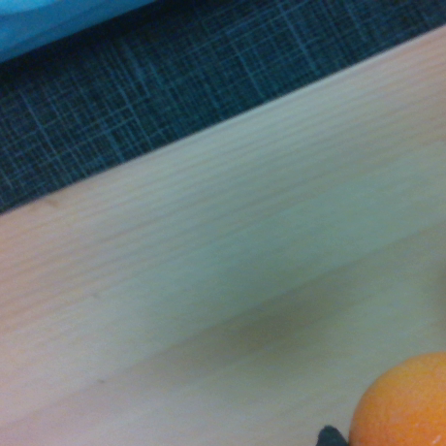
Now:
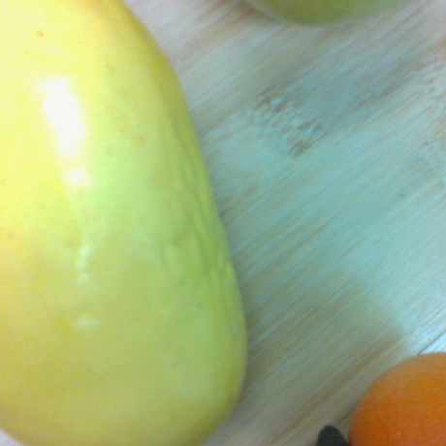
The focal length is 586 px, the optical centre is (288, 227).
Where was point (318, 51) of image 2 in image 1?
out of view
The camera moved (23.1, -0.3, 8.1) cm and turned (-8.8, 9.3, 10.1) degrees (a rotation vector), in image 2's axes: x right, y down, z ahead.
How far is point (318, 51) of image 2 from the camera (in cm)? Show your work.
In image 1: out of view, so can't triangulate
Estimated depth ≈ 14.6 cm
